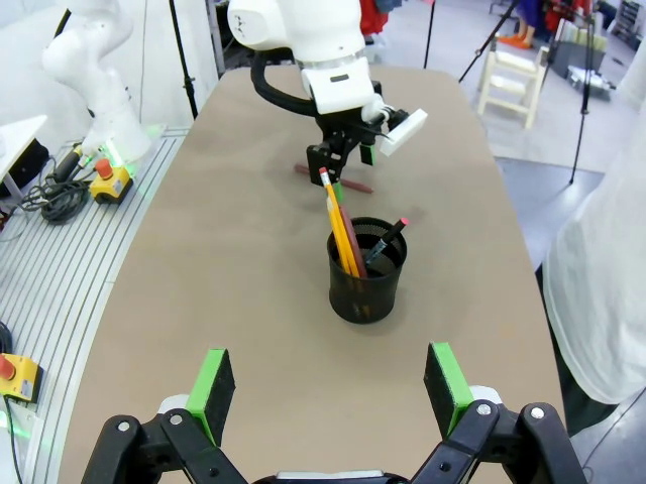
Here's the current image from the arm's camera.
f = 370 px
The camera is separated from the point at (422, 34) by 3455 millimeters.
The camera is separated from the orange-yellow pencil located at (337, 222) by 380 millimeters.
The camera is separated from the point at (155, 288) by 470 millimeters.
